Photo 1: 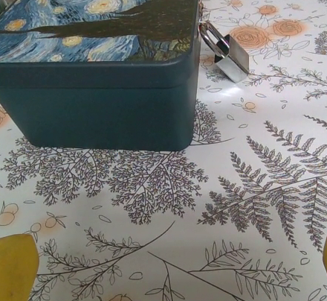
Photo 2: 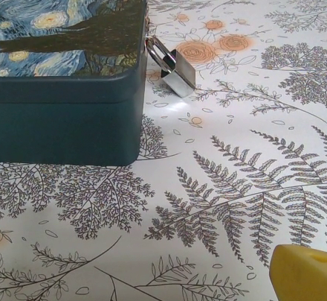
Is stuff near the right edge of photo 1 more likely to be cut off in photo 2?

no

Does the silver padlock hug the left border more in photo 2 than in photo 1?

yes

